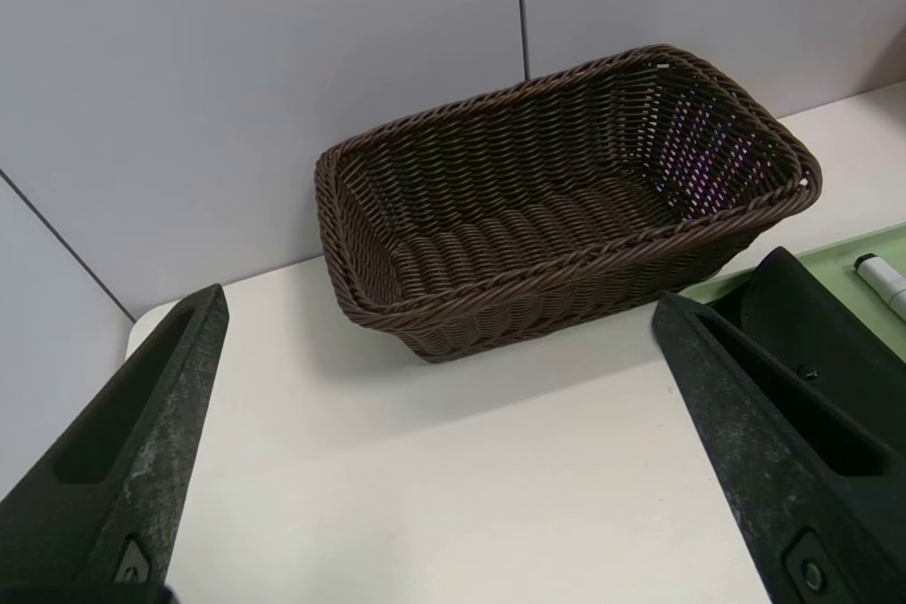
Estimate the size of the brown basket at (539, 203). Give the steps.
Physical span ≈ 29.6 cm
Edges: (328, 271), (787, 130)
Span in the image = √((787 - 328)² + (271 - 130)²) = 480 px
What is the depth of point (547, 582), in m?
0.317
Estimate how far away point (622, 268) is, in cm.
35.3
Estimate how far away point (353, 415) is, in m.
0.418
